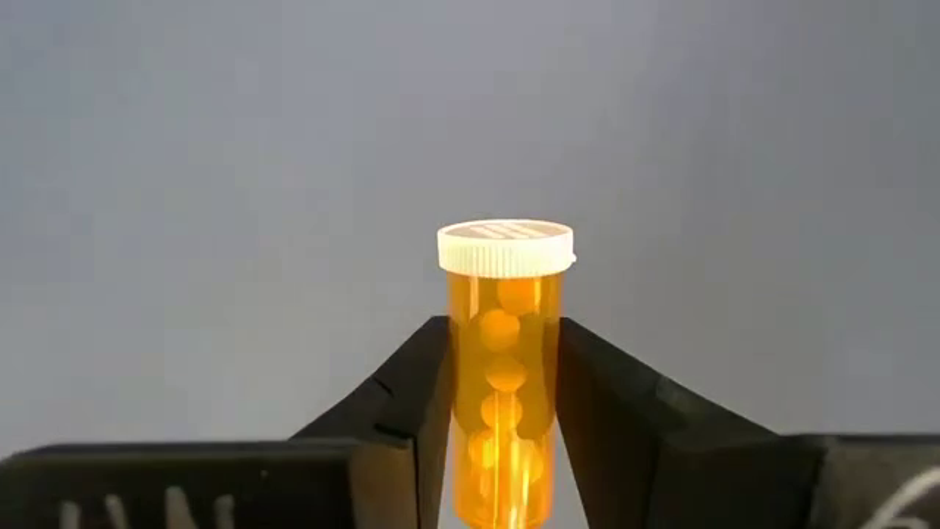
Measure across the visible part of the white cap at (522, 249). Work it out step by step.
Physical span ≈ 2.5 cm
Edge pixels: (438, 249), (573, 249)
Span in the image = 573 − 438 = 135 px
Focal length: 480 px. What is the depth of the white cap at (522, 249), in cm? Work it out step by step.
Distance from the camera = focal length × physical span ÷ span in the image = 480 × 2.5 ÷ 135 = 8.9 cm
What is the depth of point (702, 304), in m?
0.189
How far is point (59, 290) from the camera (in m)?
0.196
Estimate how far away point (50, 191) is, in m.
0.201
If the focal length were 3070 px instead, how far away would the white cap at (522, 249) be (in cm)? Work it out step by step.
Distance from the camera = focal length × physical span ÷ span in the image = 3070 × 2.5 ÷ 135 = 56.9 cm
